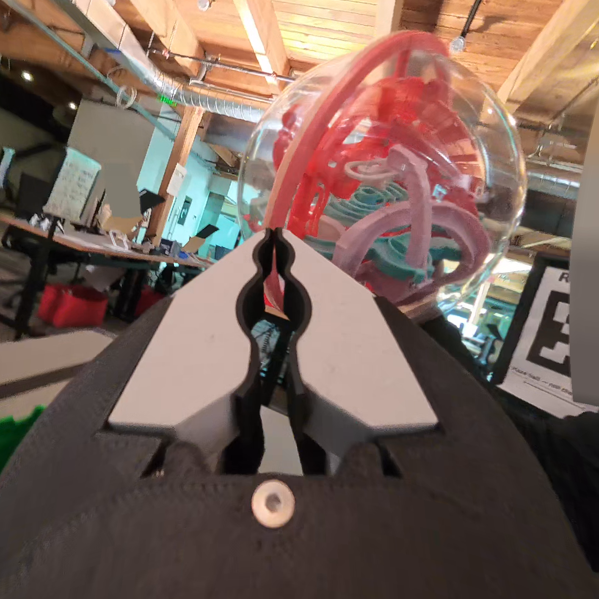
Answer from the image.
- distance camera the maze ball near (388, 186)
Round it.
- 6 inches
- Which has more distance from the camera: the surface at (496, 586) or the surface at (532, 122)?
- The surface at (532, 122)
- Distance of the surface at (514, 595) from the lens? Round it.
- 2 inches
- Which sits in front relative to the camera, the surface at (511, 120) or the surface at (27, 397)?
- The surface at (511, 120)
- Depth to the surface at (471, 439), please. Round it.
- 3 inches
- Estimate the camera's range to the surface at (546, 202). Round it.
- 159 inches
